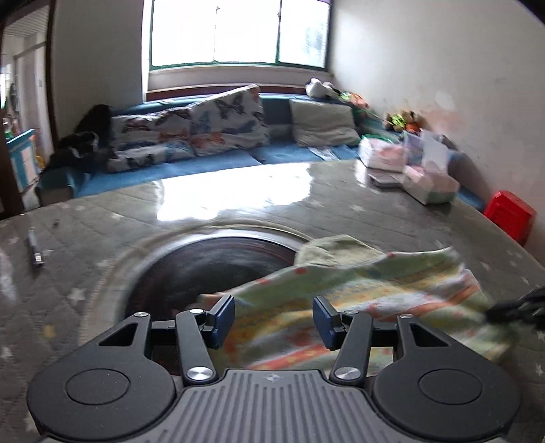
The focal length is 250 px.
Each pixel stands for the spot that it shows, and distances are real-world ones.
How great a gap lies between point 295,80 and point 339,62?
609 mm

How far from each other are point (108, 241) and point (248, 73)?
8.568 ft

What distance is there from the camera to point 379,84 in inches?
79.09

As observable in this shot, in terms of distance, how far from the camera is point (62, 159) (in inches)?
37.20

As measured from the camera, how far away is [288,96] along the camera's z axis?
1.99 metres

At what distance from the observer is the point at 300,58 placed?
2452mm

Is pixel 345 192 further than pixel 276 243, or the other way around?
pixel 345 192

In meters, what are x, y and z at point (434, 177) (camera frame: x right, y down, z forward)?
(0.338, -0.129, 0.447)

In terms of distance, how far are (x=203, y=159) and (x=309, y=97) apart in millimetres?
1228

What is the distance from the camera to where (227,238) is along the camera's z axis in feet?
1.11

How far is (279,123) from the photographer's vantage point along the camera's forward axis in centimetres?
195.7

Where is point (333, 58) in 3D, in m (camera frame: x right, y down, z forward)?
(0.722, -2.201, 2.452)

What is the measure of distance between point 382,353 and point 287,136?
206.2 cm

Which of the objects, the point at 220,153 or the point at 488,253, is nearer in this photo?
the point at 488,253

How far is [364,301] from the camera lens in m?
0.23

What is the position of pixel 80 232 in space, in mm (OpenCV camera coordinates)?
(-315, -11, 324)

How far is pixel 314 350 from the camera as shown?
0.18m

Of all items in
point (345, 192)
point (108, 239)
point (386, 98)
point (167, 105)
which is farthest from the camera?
point (386, 98)

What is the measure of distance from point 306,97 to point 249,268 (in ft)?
7.19

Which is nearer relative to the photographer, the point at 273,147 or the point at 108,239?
the point at 108,239

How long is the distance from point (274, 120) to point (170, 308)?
1.99 metres

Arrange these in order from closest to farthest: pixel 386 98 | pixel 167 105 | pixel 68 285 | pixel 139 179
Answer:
pixel 68 285 < pixel 139 179 < pixel 167 105 < pixel 386 98

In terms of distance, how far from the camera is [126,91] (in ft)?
4.75
